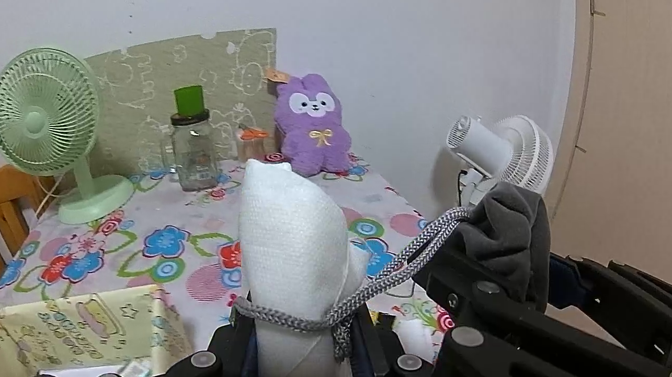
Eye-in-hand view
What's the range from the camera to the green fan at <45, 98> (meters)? Maybe 0.338 m.
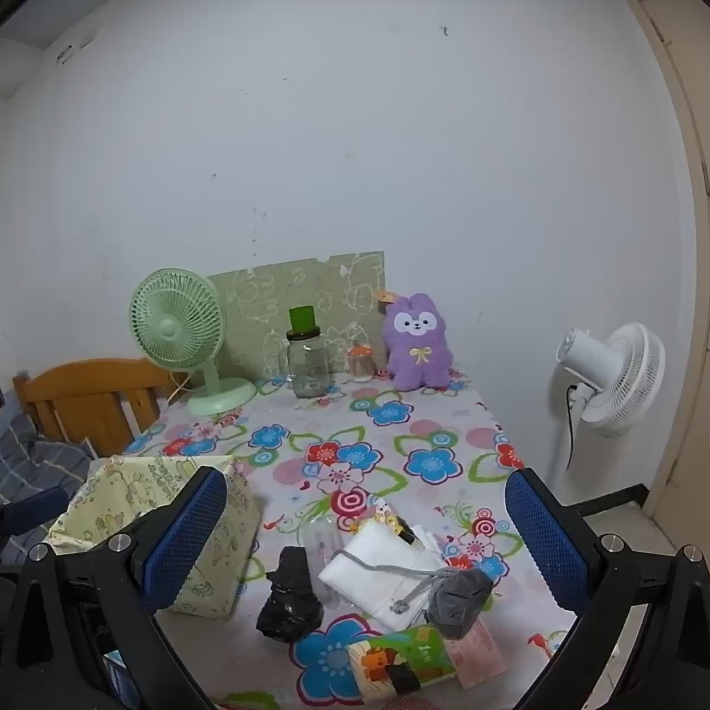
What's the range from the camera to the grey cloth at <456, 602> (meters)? Maybe 0.198 m.
